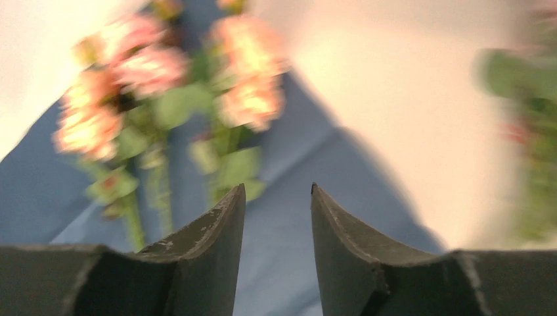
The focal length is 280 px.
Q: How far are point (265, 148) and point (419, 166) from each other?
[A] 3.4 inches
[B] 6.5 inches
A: B
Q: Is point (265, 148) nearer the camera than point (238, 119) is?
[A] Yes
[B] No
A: B
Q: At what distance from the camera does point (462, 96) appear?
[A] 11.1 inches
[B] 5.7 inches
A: A
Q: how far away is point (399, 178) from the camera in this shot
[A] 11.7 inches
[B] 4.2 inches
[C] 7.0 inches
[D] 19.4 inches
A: A
